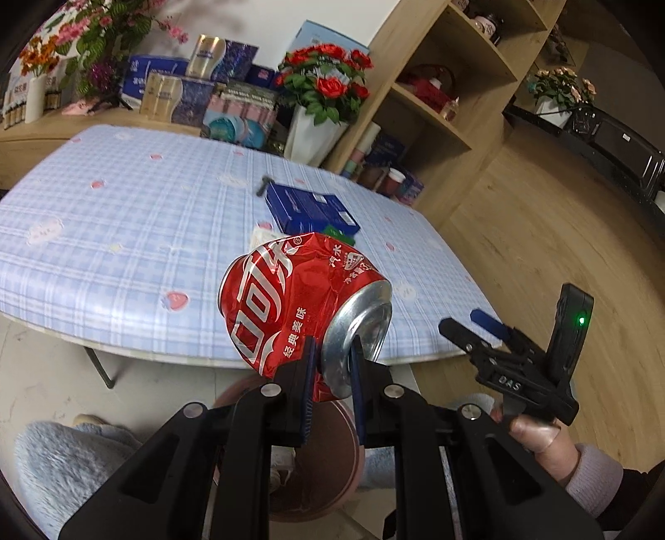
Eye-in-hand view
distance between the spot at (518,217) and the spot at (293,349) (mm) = 920
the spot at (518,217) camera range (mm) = 701
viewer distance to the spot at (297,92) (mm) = 589
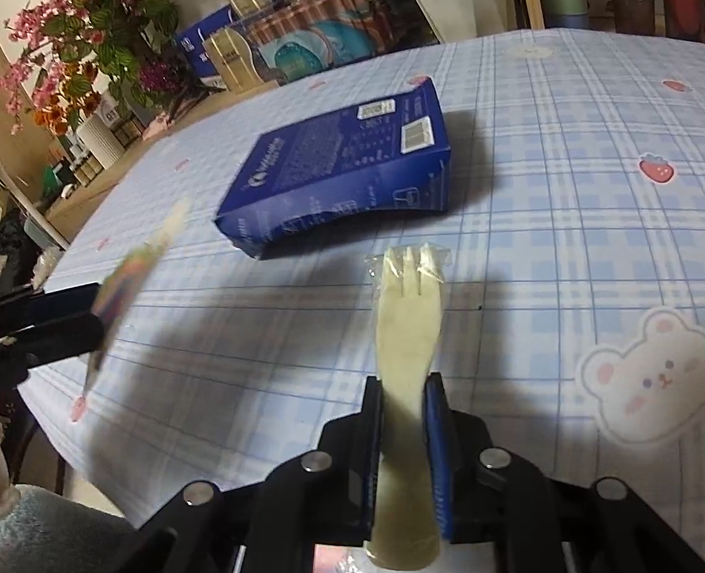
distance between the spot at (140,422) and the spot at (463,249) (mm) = 227
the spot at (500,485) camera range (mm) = 68
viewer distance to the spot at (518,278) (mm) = 169
